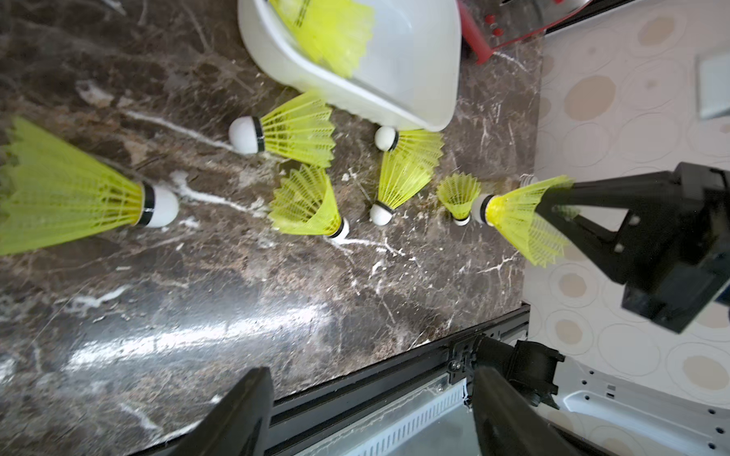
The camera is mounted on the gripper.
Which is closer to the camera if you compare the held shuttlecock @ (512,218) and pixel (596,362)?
The held shuttlecock @ (512,218)
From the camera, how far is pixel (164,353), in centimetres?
Approximately 21.1 centimetres
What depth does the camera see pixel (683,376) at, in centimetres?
Approximately 54.4 centimetres
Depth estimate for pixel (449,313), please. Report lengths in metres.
Approximately 0.481 metres
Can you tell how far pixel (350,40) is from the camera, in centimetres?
Approximately 23.7 centimetres
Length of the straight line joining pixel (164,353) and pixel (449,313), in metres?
Approximately 0.409 metres
